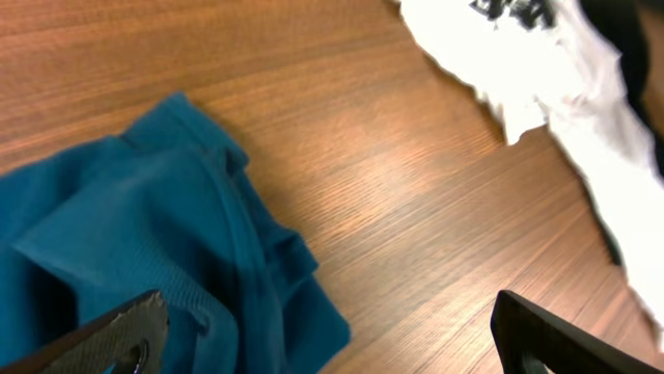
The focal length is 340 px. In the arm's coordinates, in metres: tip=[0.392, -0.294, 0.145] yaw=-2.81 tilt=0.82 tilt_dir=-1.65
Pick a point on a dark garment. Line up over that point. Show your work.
Dark garment: pixel (135, 216)
Going straight down, the gripper lands at: (248, 293)
Gap right in the image ≈ -0.067 m
Gap up in the image ≈ 0.041 m
Image right, in the arm's axes = (cos(yaw), sin(yaw)) = (cos(-2.81), sin(-2.81)) = (-0.946, -0.326)
Image up, in the arm's axes = (-sin(yaw), cos(yaw)) = (0.326, -0.946)
Move = gap right × image right + gap up × image up = -0.067 × (-0.946, -0.326) + 0.041 × (0.326, -0.946) = (0.077, -0.017) m
New position = tip + move = (0.392, -0.294) + (0.077, -0.017) = (0.469, -0.311) m
Length of the move = √(0.077² + (-0.017)²) = 0.079 m
Lined up already (within 0.02 m)? 0.079 ≥ 0.02, so no
